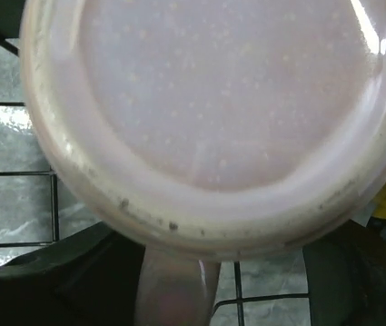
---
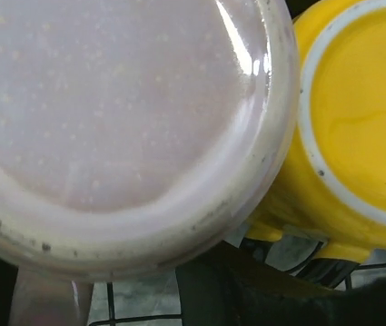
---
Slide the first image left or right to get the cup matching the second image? left
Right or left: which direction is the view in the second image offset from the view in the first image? right
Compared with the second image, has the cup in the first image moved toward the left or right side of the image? right
